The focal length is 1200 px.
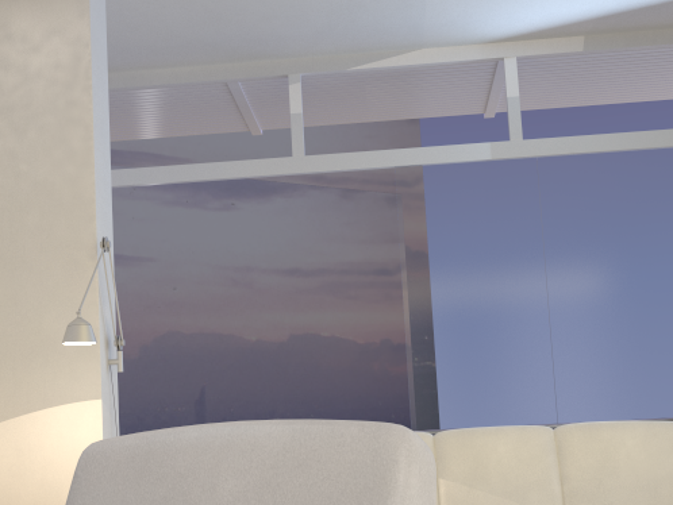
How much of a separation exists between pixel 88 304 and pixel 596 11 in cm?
415

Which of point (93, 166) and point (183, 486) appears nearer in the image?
point (183, 486)

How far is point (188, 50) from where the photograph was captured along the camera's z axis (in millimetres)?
8359

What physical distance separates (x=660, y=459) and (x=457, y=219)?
314 centimetres

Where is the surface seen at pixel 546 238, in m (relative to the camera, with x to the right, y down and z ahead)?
(1.46, -0.10, 8.43)

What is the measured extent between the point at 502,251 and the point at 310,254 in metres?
6.43

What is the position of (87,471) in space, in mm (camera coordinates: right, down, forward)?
(-436, 384, 2068)

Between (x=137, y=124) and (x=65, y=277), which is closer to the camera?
(x=65, y=277)

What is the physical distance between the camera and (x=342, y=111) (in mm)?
9816

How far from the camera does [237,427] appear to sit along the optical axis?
6.54 feet

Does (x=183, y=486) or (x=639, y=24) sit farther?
(x=639, y=24)

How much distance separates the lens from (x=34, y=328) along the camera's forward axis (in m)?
5.87

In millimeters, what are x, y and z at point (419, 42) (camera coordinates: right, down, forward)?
(580, -1475, 8510)

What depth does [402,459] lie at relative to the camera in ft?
6.11

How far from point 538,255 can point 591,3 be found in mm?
1728

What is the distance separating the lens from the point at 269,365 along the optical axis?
14.1m

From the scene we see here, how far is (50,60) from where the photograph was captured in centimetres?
609

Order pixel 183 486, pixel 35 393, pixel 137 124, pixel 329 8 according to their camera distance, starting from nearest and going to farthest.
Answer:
1. pixel 183 486
2. pixel 35 393
3. pixel 329 8
4. pixel 137 124

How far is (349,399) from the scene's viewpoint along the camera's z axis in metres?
14.7

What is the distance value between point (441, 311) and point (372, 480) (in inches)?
259

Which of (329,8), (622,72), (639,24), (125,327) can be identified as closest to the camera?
(329,8)

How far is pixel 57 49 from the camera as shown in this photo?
6094 mm

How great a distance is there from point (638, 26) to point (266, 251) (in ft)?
22.0
